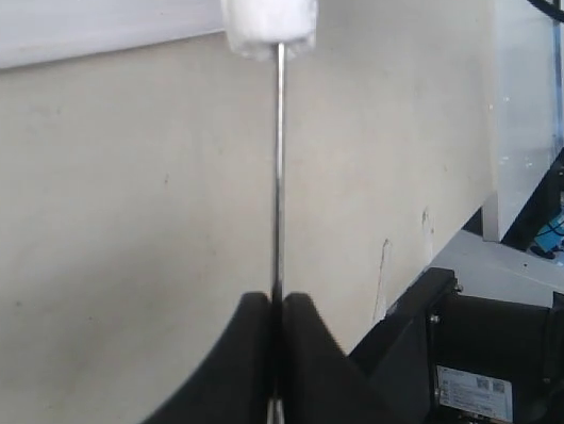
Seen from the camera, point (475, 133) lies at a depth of 27.4 inches.
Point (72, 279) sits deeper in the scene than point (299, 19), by 3.4 inches.
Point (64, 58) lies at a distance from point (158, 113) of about 1.9 inches.
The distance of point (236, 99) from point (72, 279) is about 4.9 inches.
